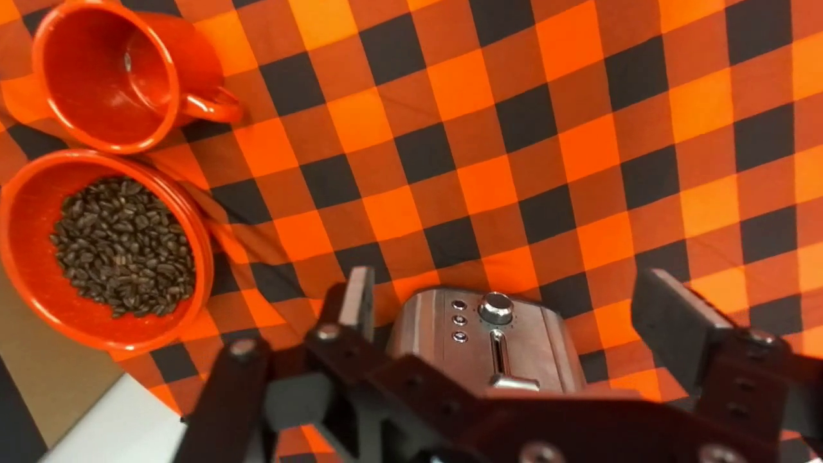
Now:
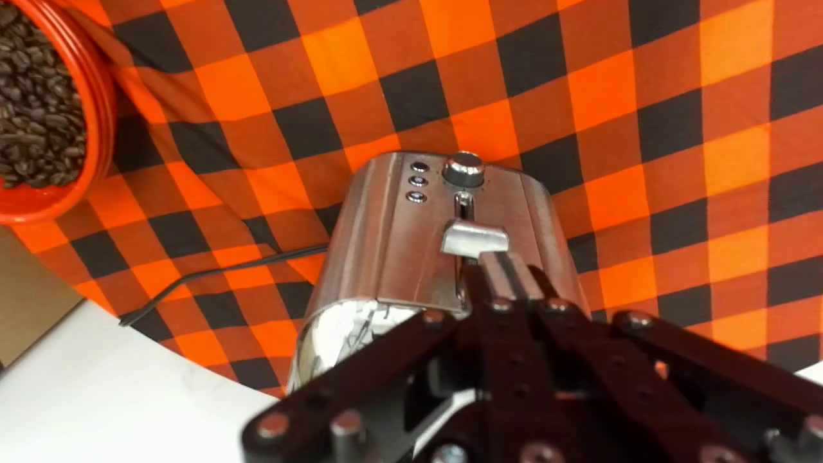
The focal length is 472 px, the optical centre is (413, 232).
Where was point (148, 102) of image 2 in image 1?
[235, 248]
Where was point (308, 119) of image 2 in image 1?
[364, 258]
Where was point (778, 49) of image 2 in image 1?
[744, 212]
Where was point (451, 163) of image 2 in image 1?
[485, 304]
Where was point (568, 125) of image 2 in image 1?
[578, 265]
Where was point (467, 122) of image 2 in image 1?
[495, 262]
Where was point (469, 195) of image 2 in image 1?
[502, 333]
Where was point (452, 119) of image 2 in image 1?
[483, 260]
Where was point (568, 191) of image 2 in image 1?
[579, 316]
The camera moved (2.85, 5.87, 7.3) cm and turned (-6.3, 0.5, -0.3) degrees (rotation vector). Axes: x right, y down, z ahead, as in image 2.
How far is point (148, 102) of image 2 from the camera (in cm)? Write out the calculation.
In image 1: (235, 248)
Lens distortion: small
Without the rotation = (235, 248) rotated by (6.3, -0.5, 0.3) degrees = (230, 195)
Disparity in y = 195 - 102 = 93 px
Pixels from centre = 195 - 232 = -37 px
Depth = (focal length * move down - pixels from centre * move ahead) / disparity = (472 * 5.87 - (-37) * 7.3) / 93 = (2770.64 - (-270.1)) / 93 = 3040.74 / 93 = 32.7 cm
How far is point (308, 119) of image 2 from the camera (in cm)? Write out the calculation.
In image 1: (364, 258)
Lens distortion: small
Without the rotation = (364, 258) rotated by (6.3, -0.5, 0.3) degrees = (360, 206)
Disparity in y = 206 - 119 = 87 px
Pixels from centre = 206 - 232 = -26 px
Depth = (focal length * move down - pixels from centre * move ahead) / disparity = (472 * 5.87 - (-26) * 7.3) / 87 = (2770.64 - (-189.8)) / 87 = 2960.44 / 87 = 34.0 cm
